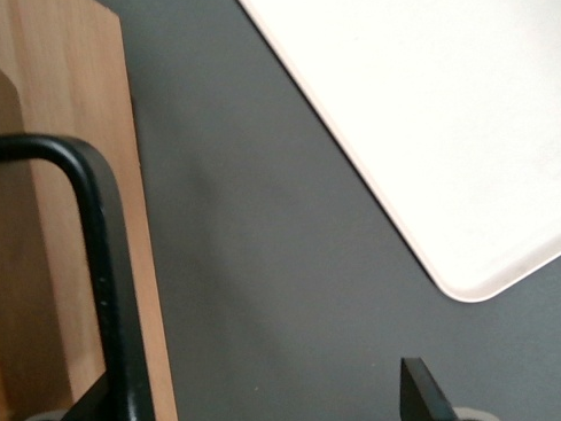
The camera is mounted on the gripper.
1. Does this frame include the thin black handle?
Yes.
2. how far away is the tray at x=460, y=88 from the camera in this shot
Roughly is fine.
36 centimetres.
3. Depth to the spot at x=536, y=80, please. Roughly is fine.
36 centimetres.
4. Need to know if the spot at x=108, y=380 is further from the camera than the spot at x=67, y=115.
No.
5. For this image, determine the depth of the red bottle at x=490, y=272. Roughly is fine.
Red bottle not visible.
